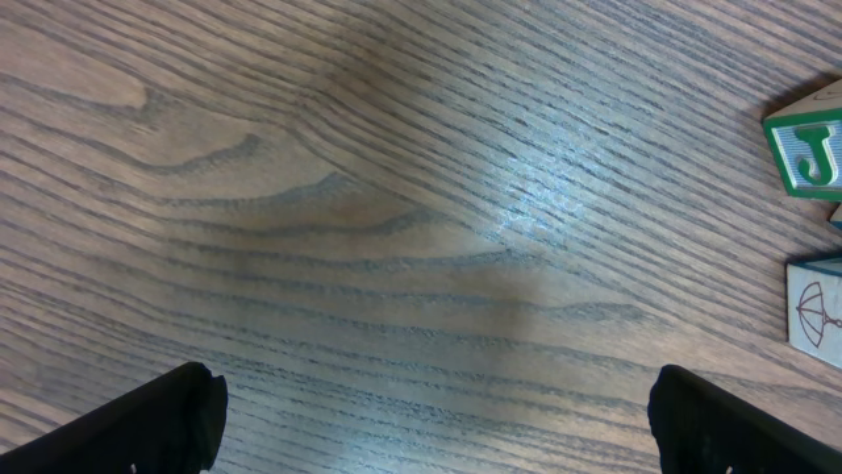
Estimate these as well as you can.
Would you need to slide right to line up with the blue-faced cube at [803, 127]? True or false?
true
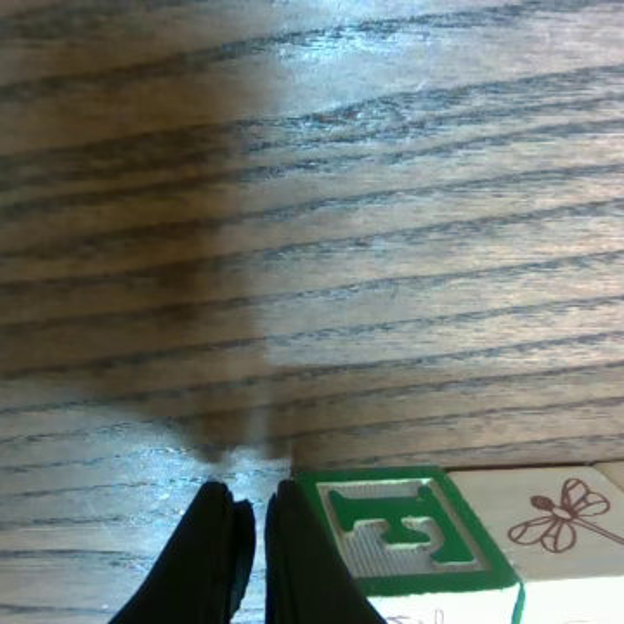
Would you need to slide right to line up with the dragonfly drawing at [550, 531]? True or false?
true
